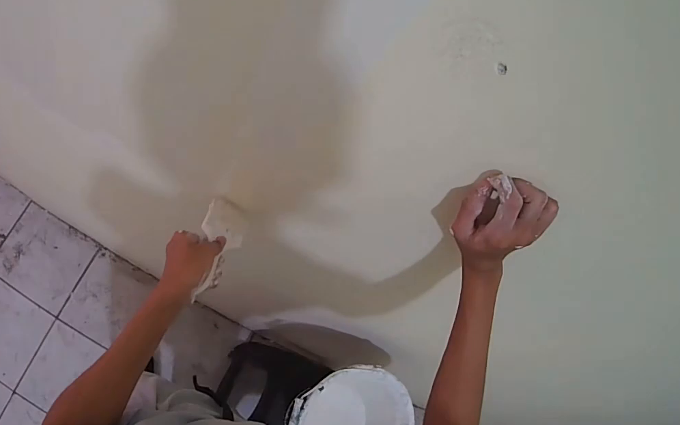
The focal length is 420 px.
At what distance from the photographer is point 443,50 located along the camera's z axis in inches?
11.29

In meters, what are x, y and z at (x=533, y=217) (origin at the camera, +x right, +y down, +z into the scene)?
(0.180, 0.007, 0.356)

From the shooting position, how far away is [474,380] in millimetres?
424

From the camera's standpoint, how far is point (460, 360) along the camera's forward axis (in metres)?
0.430

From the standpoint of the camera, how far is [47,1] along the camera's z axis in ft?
1.059

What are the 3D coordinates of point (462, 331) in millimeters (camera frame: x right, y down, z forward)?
(139, 128, 436)

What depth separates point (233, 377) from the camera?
3.935 feet

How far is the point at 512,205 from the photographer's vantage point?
346mm

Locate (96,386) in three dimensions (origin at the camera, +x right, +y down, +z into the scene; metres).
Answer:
(-0.227, 0.180, 0.336)

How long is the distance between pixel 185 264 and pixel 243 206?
0.583ft

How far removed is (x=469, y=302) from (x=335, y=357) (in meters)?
0.952

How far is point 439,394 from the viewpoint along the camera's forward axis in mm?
434

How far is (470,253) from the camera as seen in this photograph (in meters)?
0.414

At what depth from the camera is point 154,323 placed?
15.77 inches
